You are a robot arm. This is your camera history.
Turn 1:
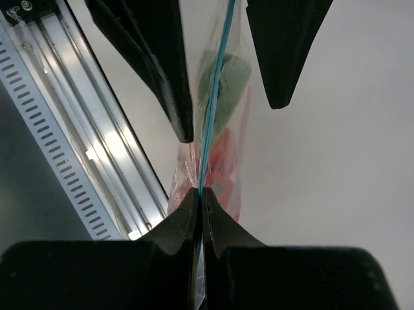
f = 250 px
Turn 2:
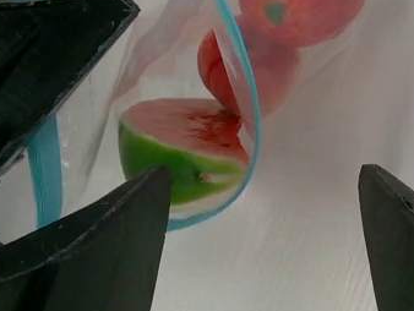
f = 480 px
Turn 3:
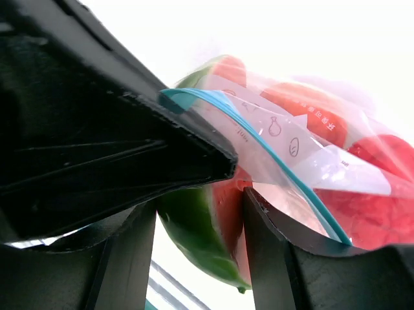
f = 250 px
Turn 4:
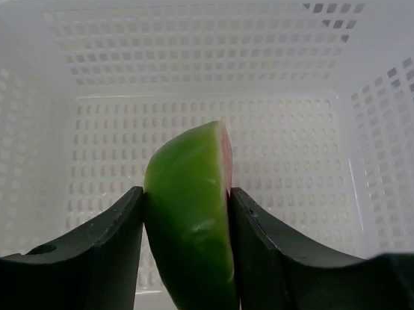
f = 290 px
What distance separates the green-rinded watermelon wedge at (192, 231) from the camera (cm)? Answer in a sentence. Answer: From the look of it, the green-rinded watermelon wedge at (192, 231) is 11.3 centimeters from the camera.
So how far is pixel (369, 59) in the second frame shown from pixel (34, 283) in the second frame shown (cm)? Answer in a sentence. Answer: Pixel (34, 283) in the second frame shown lies at a distance from pixel (369, 59) in the second frame shown of about 29.6 centimeters.
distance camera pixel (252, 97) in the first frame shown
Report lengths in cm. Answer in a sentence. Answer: The distance between the lens and pixel (252, 97) in the first frame shown is 40.9 centimeters.
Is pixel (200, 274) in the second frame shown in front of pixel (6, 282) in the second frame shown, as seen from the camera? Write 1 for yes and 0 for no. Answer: 0
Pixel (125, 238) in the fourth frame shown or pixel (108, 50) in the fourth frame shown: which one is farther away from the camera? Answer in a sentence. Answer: Of pixel (125, 238) in the fourth frame shown and pixel (108, 50) in the fourth frame shown, the more remote from the camera is pixel (108, 50) in the fourth frame shown.
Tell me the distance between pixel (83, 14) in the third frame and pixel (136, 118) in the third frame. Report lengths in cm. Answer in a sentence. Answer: distance from pixel (83, 14) in the third frame to pixel (136, 118) in the third frame is roughly 3.3 centimeters
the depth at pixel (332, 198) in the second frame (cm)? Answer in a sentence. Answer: From the lens, pixel (332, 198) in the second frame is about 32.5 centimeters away.
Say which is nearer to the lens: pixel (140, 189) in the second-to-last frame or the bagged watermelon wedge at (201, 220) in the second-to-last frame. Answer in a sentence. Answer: Comparing how far pixel (140, 189) in the second-to-last frame and the bagged watermelon wedge at (201, 220) in the second-to-last frame are from the camera, the nearer is pixel (140, 189) in the second-to-last frame.
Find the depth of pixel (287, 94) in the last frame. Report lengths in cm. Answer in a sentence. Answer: The distance between the lens and pixel (287, 94) in the last frame is 28.7 centimeters.
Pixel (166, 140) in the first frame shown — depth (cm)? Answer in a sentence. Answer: Relative to the camera, pixel (166, 140) in the first frame shown sits at a depth of 39.3 centimeters.
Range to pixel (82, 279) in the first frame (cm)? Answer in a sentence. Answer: Relative to the camera, pixel (82, 279) in the first frame sits at a depth of 3.1 centimeters.
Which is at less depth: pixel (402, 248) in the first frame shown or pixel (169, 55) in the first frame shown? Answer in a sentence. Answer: Looking at pixel (402, 248) in the first frame shown and pixel (169, 55) in the first frame shown, the camera sits closer to pixel (169, 55) in the first frame shown.
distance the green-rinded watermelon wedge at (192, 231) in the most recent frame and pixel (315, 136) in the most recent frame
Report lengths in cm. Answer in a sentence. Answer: The Euclidean distance from the green-rinded watermelon wedge at (192, 231) in the most recent frame to pixel (315, 136) in the most recent frame measures 20.3 centimeters.
